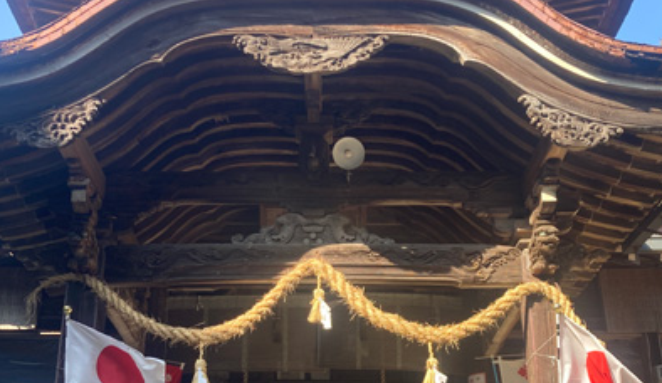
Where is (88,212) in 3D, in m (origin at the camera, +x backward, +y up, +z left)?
(-6.78, -0.19, 2.17)

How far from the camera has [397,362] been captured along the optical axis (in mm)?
9654

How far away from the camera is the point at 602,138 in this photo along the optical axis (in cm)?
606

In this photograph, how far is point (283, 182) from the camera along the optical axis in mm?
7431

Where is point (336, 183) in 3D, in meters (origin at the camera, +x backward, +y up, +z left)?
(-7.45, 0.07, -0.06)

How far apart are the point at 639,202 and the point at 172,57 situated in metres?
4.44

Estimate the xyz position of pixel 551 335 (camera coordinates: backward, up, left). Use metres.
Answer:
(-6.80, -1.28, -1.96)

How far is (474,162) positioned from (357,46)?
2134 mm

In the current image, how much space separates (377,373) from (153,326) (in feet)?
15.6

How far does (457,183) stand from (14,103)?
159 inches

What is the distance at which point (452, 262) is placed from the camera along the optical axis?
23.4 feet

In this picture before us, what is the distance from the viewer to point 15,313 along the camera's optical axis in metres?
9.36

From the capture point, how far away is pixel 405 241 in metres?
9.71

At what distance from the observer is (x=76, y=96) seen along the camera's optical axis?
617 cm

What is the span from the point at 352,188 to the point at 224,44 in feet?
6.37

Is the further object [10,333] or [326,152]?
[10,333]

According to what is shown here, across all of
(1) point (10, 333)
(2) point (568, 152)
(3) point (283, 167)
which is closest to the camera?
(2) point (568, 152)

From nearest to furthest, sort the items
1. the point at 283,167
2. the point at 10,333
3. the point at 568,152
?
the point at 568,152
the point at 283,167
the point at 10,333

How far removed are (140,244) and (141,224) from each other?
0.48 m

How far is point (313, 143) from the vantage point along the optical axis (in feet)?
24.1

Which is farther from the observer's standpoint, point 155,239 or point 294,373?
point 294,373

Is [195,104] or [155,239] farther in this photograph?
[155,239]

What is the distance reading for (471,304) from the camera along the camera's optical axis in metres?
9.51
